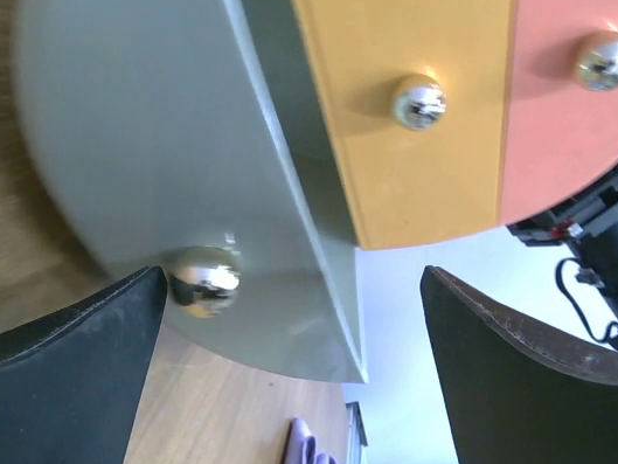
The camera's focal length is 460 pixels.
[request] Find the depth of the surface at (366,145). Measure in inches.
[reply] The depth is 8.5 in.
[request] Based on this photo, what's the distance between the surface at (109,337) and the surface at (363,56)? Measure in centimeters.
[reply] The distance is about 13.7 cm.
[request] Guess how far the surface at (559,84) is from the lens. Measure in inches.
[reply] Looks like 7.5 in.
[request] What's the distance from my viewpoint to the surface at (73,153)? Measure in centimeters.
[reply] Its depth is about 11.8 cm.
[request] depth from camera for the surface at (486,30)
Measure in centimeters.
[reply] Roughly 17.3 cm from the viewpoint.
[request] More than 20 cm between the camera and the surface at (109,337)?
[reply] nope
